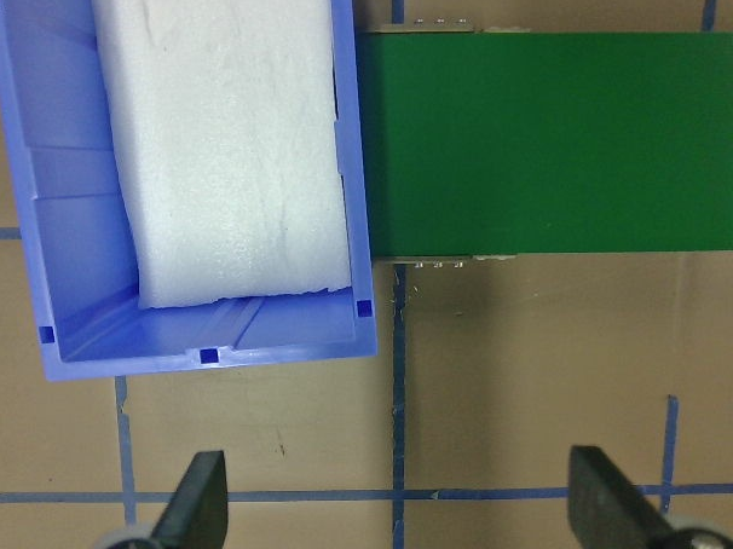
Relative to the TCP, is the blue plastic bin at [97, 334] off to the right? No
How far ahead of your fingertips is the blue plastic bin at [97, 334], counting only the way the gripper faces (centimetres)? Roughly 20.9 centimetres
